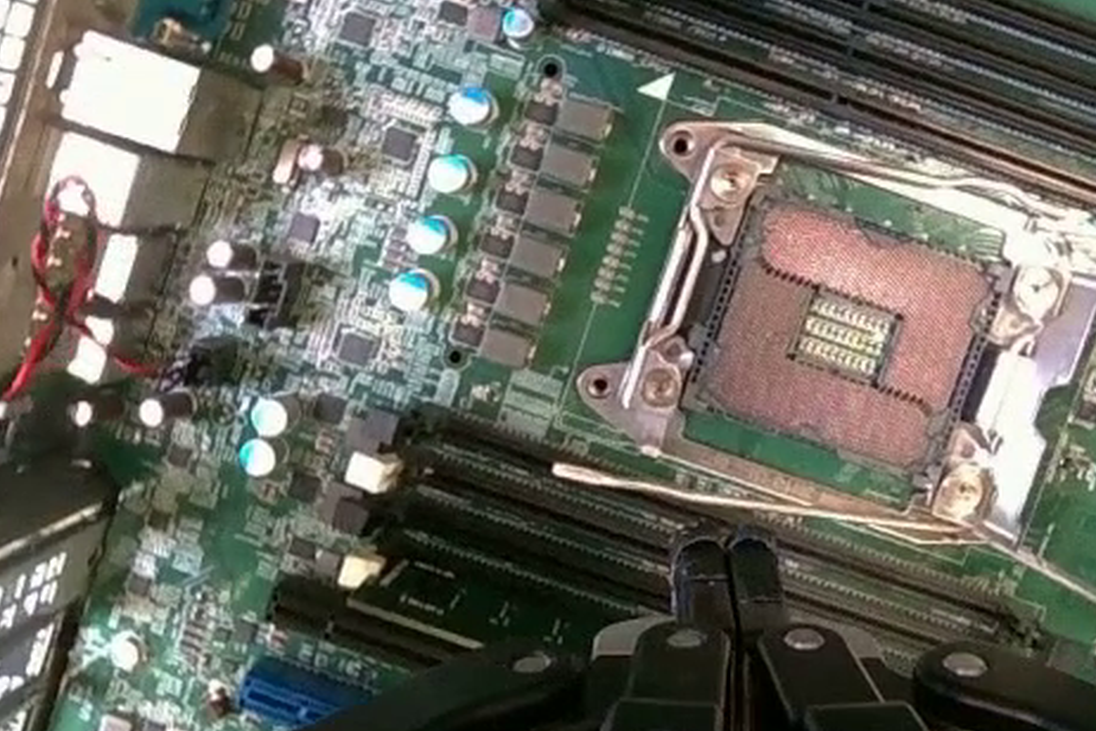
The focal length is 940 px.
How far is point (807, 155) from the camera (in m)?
0.201
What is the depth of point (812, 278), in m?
0.204
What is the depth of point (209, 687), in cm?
21.3
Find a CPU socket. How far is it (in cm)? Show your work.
Pixel: (850, 323)
Edges: (666, 264), (1043, 395)
Apparent size = √((1043 − 666)² + (395 − 264)²) = 399 px
True size ≈ 8.4 cm
Depth = focal length × true size / apparent size = 940 × 8.4 / 399 = 19.8 cm
